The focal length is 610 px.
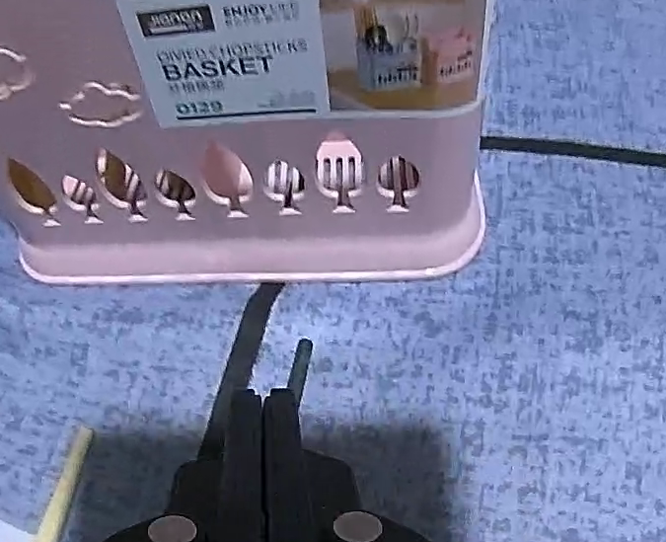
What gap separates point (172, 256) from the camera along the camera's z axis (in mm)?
167

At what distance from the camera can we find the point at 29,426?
0.15 metres

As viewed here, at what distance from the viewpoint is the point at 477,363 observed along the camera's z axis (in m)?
0.15

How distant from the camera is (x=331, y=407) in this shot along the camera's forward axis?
14.5 cm

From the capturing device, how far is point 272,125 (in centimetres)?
12.9

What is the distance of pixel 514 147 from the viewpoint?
0.625ft

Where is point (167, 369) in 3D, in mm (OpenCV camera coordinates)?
(-43, 26, 154)

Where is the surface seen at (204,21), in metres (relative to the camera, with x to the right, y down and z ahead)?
(-0.023, -0.047, 0.106)

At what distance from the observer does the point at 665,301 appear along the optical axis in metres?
0.15

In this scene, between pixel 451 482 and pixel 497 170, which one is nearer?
pixel 451 482

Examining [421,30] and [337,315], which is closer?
[421,30]

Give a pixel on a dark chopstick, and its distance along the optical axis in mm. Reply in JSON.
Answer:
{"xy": [304, 364], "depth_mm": 152}

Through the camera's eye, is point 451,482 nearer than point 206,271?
Yes

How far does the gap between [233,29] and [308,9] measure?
0.01 metres

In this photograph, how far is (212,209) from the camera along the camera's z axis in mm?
154

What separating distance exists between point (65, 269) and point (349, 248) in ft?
0.28

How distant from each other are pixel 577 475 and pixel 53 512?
0.419ft

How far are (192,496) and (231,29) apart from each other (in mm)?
83
